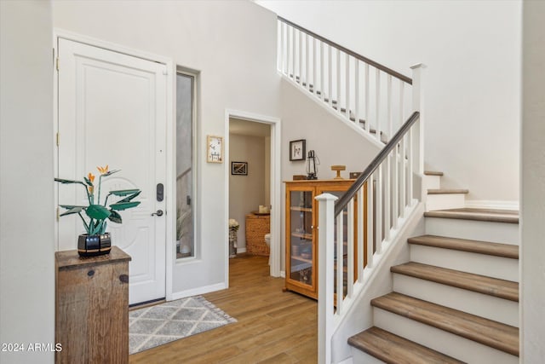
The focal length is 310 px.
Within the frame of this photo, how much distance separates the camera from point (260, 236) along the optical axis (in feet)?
17.9

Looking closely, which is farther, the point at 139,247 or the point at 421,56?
the point at 421,56

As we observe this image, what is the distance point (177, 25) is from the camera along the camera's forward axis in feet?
10.6

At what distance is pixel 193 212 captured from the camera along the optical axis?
345cm

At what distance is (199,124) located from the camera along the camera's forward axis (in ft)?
11.2

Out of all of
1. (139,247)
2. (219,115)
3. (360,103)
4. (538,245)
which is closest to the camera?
(538,245)

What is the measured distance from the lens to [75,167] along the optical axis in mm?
2637

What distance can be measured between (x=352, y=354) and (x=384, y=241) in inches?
32.9

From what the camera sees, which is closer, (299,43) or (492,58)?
(492,58)

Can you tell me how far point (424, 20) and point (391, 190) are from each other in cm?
215

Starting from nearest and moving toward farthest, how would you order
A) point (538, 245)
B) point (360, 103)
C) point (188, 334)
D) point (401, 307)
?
point (538, 245), point (401, 307), point (188, 334), point (360, 103)

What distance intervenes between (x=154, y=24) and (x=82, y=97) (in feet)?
3.47

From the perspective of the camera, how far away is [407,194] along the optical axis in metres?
2.64

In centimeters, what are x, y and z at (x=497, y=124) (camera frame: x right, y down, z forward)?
(231, -59, 313)

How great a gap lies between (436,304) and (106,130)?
3024 millimetres

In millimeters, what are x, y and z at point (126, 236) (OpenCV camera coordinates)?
(-1383, 516, 2896)

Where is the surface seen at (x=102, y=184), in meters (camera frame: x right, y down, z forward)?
(-1.55, 0.02, 2.80)

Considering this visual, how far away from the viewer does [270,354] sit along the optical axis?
2.16 m

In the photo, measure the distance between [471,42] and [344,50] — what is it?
52.9 inches

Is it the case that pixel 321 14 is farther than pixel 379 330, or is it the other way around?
pixel 321 14

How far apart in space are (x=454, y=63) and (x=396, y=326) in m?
2.92

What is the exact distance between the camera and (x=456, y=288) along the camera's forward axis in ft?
6.56

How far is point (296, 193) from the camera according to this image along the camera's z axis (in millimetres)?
3480
